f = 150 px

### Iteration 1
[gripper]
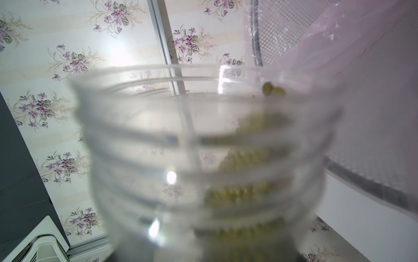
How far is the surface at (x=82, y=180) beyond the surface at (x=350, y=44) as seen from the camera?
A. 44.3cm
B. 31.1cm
A.
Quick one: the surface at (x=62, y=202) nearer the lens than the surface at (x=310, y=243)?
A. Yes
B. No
B.

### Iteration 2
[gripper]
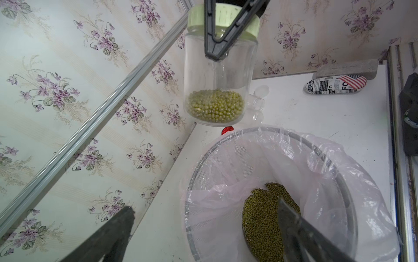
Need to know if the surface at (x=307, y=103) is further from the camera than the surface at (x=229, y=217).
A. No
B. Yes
B.

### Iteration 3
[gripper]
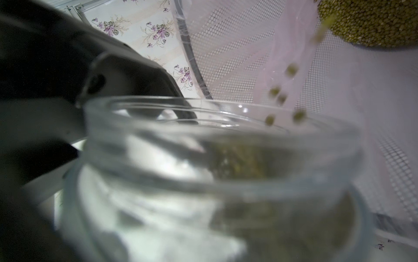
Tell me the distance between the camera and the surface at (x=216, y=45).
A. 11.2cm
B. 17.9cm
B.
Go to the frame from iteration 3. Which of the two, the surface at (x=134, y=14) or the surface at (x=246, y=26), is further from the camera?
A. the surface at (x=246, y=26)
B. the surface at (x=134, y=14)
B.
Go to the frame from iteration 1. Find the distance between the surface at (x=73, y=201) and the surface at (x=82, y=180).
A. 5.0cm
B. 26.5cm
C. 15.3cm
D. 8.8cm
D.
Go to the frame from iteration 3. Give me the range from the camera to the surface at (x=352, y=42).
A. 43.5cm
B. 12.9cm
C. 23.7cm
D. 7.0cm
C.
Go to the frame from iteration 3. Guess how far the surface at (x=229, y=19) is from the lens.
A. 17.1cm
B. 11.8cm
A.
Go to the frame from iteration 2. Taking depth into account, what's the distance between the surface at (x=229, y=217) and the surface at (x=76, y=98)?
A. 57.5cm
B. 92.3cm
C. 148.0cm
A.
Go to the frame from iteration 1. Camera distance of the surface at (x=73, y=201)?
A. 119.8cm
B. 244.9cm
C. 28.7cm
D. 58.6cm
D.
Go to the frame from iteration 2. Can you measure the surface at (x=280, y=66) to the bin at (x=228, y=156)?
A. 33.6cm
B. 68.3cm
B.
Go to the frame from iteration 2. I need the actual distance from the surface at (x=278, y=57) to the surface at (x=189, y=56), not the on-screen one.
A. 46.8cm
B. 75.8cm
B.
